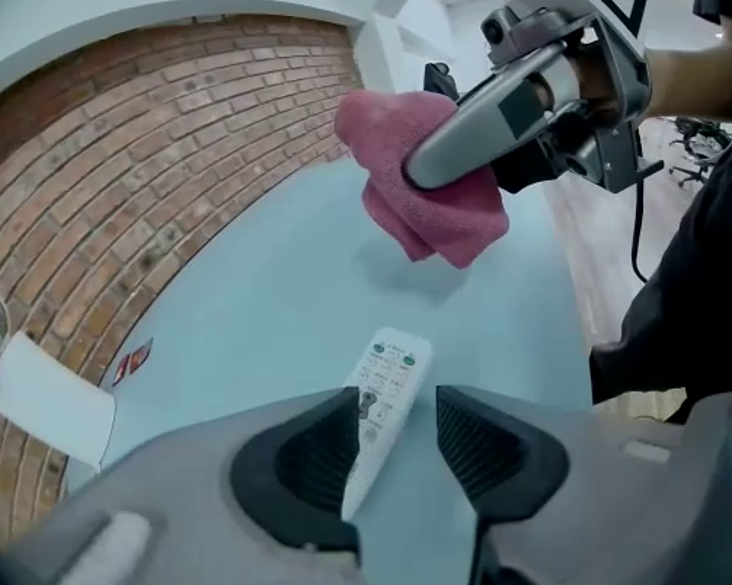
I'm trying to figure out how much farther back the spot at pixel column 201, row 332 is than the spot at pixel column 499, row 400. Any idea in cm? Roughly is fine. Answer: 21
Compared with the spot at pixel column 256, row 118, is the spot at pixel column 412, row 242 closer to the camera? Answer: Yes
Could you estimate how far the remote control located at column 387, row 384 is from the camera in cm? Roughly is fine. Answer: 14
